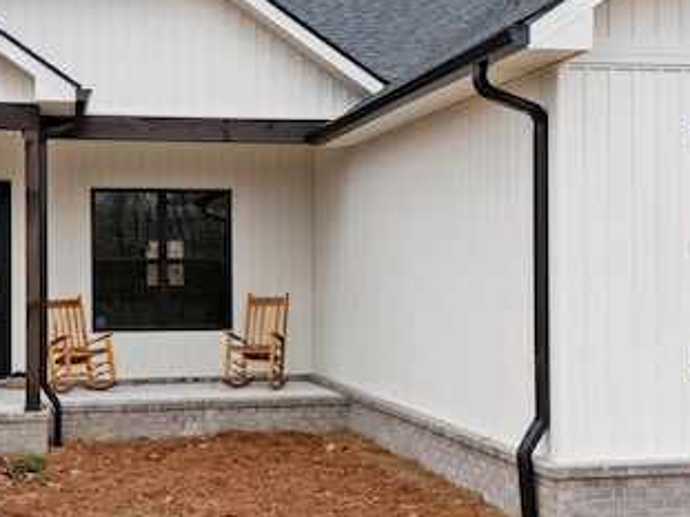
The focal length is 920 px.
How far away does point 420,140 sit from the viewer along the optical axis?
23.0 ft

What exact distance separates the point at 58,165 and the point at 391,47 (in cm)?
367

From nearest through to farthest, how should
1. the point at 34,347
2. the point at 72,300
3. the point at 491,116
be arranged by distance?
the point at 491,116 → the point at 34,347 → the point at 72,300

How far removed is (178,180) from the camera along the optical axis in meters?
9.13

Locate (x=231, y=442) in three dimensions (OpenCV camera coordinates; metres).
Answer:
(-0.96, 1.56, 7.72)

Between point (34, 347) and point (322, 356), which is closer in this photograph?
point (34, 347)

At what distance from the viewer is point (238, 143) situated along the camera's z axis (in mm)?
8477

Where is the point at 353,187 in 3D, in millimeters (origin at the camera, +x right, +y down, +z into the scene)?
(66, -636, 8420)

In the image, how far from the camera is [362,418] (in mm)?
8090

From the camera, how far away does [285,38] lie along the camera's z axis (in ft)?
28.4

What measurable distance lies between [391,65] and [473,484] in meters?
4.64

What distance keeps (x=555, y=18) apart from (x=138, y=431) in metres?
4.86

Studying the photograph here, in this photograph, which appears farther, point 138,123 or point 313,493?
point 138,123

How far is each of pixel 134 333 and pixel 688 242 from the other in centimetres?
538

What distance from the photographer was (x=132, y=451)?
735 cm

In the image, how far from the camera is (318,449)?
7.67 meters

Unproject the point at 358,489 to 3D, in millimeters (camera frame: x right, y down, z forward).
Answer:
(84, 1582, 6365)

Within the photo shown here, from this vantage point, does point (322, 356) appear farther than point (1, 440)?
Yes

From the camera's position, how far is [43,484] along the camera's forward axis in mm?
6283

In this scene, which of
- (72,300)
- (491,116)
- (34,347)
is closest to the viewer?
(491,116)

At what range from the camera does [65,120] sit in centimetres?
755

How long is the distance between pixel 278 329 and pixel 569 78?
15.4 ft

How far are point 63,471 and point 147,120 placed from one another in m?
3.15
